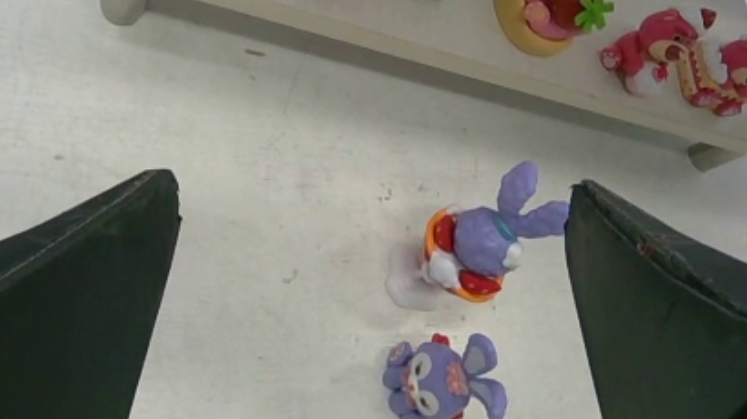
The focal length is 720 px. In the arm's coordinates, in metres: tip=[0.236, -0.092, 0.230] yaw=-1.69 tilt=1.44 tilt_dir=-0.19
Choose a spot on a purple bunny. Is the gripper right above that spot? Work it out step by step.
Purple bunny: at (430, 383)
Going straight down, the gripper lands at: (133, 365)
Gap right in the image ≈ 0.126 m
Gap up in the image ≈ 0.000 m
Image right, in the arm's axes = (cos(yaw), sin(yaw)) = (cos(-1.69), sin(-1.69)) = (-0.119, -0.993)
Image up, in the arm's axes = (-sin(yaw), cos(yaw)) = (0.993, -0.119)
Move = gap right × image right + gap up × image up = 0.126 × (-0.119, -0.993) + 0.000 × (0.993, -0.119) = (-0.015, -0.125) m
Goal = tip + move = (0.236, -0.092) + (-0.015, -0.125) = (0.221, -0.217) m
Distance to move = √((-0.015)² + (-0.125)²) = 0.126 m
Lined up (within 0.02 m)? 0.126 ≥ 0.02, so no
